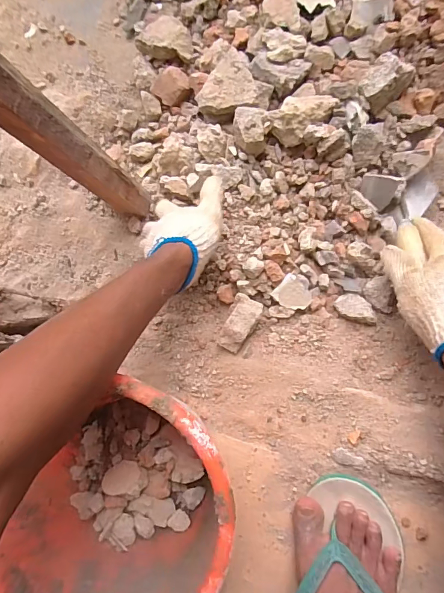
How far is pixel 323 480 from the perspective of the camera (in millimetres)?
453

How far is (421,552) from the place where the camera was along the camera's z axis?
0.437 meters

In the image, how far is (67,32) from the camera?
2.096ft

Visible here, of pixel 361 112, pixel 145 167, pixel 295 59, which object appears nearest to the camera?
pixel 361 112

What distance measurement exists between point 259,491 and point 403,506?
162 mm

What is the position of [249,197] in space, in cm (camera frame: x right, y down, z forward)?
(3.6, -12.8, 51.4)

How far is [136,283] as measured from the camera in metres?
0.326

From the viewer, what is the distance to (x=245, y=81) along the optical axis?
526 mm

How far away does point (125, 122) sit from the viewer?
589 mm

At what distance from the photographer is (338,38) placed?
53.2 cm

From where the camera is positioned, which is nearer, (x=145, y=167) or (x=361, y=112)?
(x=361, y=112)

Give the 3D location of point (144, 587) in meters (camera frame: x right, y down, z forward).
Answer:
(-0.076, 0.285, 0.388)

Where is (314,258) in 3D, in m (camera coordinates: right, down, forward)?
(0.118, -0.048, 0.505)

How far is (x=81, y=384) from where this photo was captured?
10.26 inches

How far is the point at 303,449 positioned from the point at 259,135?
379 mm

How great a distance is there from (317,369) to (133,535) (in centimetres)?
28.4

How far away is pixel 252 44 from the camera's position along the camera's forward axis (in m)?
0.565

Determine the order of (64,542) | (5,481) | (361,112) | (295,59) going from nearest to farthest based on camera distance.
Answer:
(5,481), (64,542), (361,112), (295,59)

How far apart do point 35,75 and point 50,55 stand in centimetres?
4.2

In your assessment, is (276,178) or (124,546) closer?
(124,546)

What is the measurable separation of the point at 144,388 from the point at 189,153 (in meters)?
0.345

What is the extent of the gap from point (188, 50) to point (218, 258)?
323 millimetres

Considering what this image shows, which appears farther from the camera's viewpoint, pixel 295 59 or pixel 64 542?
pixel 295 59
